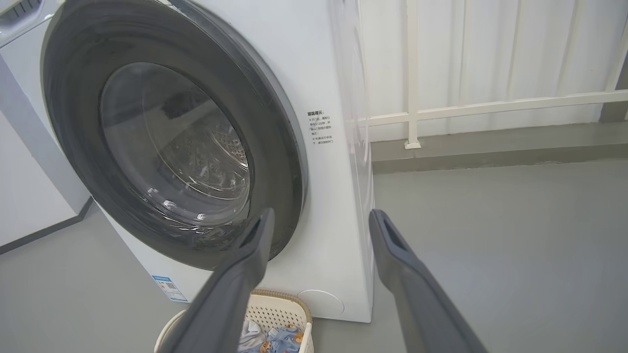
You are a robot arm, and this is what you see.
### Tell me the distance from the viewpoint to the point at (414, 20). In inches, please. Roughly is fine.
Relative to the camera, the point at (414, 20) sits at a depth of 34 inches.

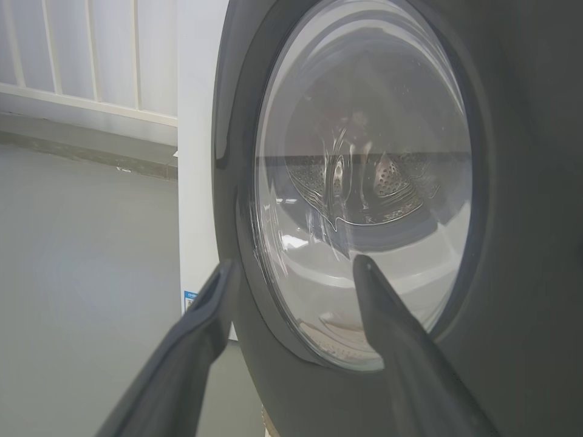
### Tell me the distance from the viewpoint to the point at (76, 110). In inches, please. Roughly is fine.
Relative to the camera, the point at (76, 110) sits at a depth of 51 inches.

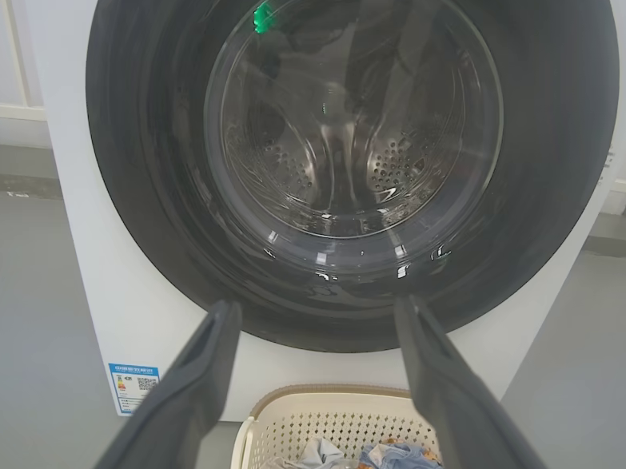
### Tell me the distance from the viewpoint to the point at (338, 317). In inches, please. Roughly is fine.
Relative to the camera, the point at (338, 317) sits at a depth of 18 inches.

